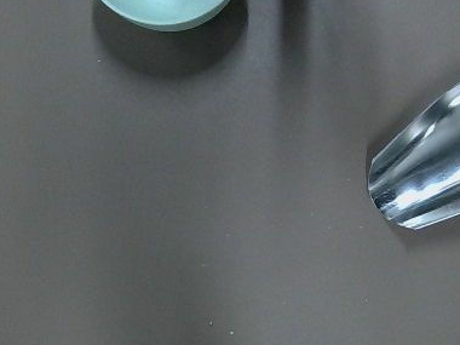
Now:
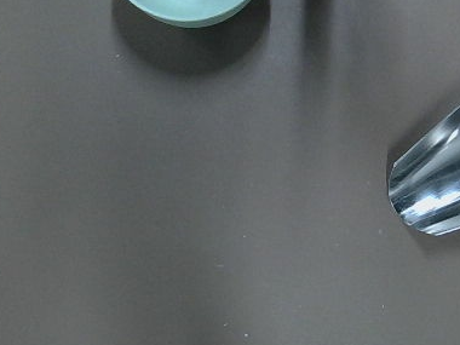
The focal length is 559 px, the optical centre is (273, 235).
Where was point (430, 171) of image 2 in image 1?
[409, 165]
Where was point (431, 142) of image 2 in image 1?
[409, 136]
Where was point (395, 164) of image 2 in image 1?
[374, 159]
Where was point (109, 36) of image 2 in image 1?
[90, 42]
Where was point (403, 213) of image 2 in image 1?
[384, 208]
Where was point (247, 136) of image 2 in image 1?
[228, 136]
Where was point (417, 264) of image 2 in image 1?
[398, 258]
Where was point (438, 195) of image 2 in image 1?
[418, 189]
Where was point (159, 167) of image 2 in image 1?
[142, 169]
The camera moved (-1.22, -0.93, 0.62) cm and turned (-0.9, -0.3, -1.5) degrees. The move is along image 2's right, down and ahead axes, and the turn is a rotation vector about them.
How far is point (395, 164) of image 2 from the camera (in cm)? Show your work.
Same point in image 1: (374, 159)
Lens distortion: small
Without the rotation = (374, 159) rotated by (0.9, 0.3, 1.5) degrees = (379, 153)
Parallax in x = 379 − 395 = -16 px
Pixels from centre = 379 − 273 = 106 px
Depth = (focal length × move right − pixels from centre × move ahead) ÷ parallax = (559 × (-1.22) − 106 × 0.62) ÷ (-16) = (-681.98 − 65.72) ÷ (-16) = -747.7 ÷ (-16) = 46.7 cm
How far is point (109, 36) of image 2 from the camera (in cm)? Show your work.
Same point in image 1: (90, 42)
Lens distortion: small
Without the rotation = (90, 42) rotated by (0.9, 0.3, 1.5) degrees = (97, 28)
Parallax in x = 97 − 109 = -12 px
Pixels from centre = 97 − 273 = -176 px
Depth = (focal length × move right − pixels from centre × move ahead) ÷ parallax = (559 × (-1.22) − (-176) × 0.62) ÷ (-12) = (-681.98 − (-109.12)) ÷ (-12) = -572.86 ÷ (-12) = 47.7 cm
